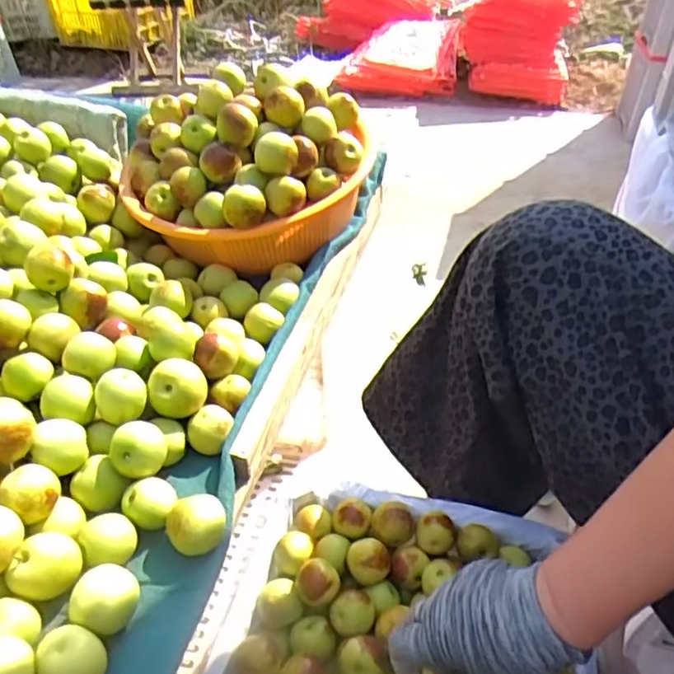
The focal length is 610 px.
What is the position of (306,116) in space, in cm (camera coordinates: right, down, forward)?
(-2.9, -21.5, 59.5)

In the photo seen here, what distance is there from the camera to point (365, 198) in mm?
701

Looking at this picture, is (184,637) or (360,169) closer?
(184,637)

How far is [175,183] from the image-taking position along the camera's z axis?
1.895 feet

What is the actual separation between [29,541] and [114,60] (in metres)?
2.657

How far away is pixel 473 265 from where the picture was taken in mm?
502

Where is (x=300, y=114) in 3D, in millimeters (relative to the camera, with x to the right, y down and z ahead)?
(-36, -217, 595)

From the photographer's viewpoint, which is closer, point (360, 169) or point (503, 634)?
point (503, 634)

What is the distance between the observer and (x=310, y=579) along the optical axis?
0.502 m

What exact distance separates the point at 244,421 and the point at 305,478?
0.444 m

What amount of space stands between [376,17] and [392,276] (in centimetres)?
173.1

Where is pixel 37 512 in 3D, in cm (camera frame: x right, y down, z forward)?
(-18.4, 10.8, 37.5)

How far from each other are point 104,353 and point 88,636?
0.193 meters

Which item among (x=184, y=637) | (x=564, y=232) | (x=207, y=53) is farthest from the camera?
(x=207, y=53)

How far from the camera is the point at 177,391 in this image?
43.8 centimetres

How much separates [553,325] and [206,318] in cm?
29.6

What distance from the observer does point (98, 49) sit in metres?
2.550

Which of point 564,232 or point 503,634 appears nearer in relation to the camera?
point 503,634

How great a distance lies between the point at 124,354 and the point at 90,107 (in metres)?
0.406

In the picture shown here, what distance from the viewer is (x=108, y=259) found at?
55.0 centimetres

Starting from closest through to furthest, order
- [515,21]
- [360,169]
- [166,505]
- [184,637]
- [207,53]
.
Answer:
[184,637] < [166,505] < [360,169] < [515,21] < [207,53]

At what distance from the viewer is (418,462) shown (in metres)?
0.651

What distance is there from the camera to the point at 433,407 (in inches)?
24.64
